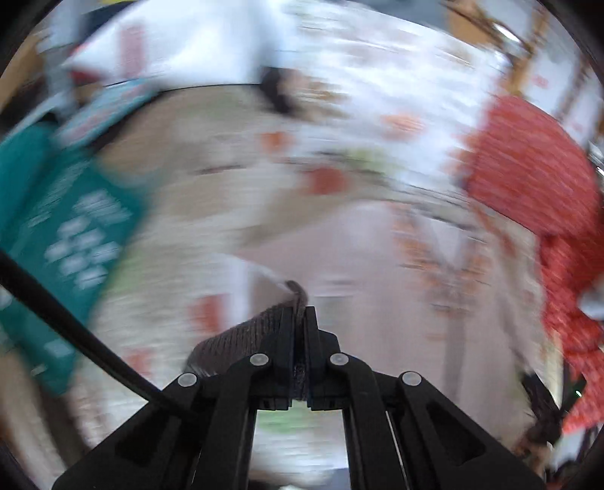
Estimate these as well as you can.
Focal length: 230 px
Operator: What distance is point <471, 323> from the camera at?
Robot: 322 millimetres
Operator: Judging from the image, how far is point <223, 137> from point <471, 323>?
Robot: 605 millimetres
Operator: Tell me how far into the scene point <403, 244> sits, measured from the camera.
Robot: 388 millimetres
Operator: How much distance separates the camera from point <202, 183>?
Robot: 357 millimetres
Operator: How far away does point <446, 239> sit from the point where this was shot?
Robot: 407 millimetres
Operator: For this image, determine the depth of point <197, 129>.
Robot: 412 millimetres
